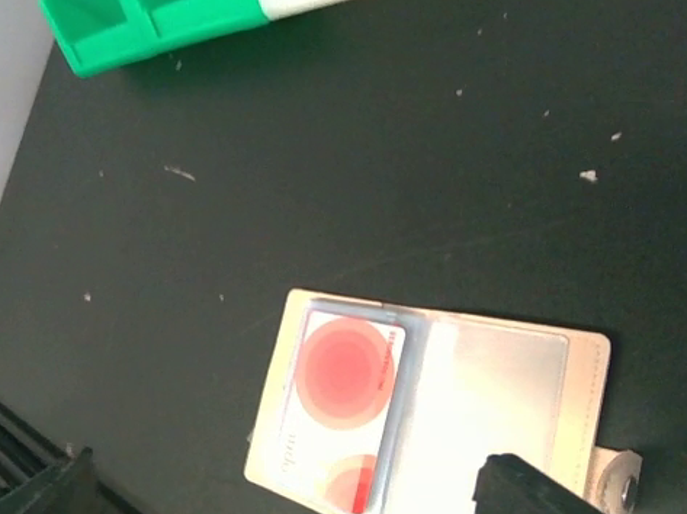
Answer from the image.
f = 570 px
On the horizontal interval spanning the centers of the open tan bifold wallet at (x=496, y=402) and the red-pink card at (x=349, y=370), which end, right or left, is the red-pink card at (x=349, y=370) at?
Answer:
left
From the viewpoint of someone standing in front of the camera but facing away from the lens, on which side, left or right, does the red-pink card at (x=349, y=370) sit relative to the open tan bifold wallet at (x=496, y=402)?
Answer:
left
